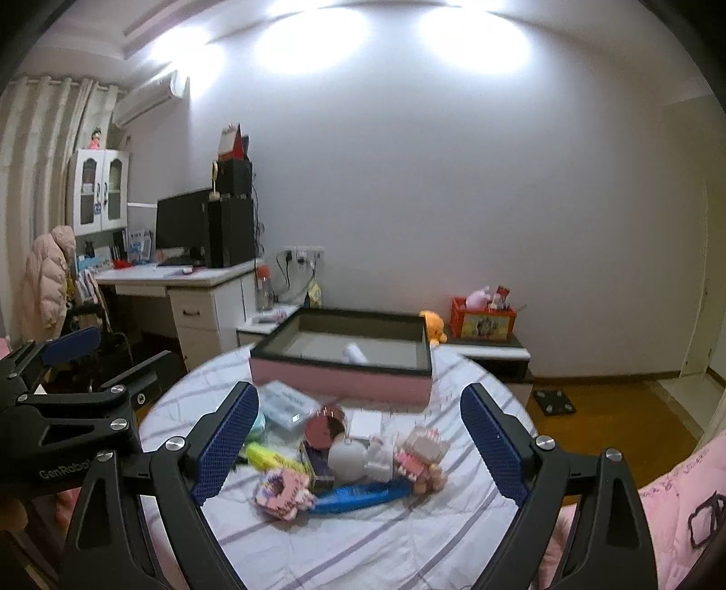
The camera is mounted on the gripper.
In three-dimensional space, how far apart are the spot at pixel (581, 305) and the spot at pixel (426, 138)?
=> 1.39 m
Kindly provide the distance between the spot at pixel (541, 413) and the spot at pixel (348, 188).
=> 1.67 m
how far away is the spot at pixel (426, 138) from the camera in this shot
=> 1.26 m
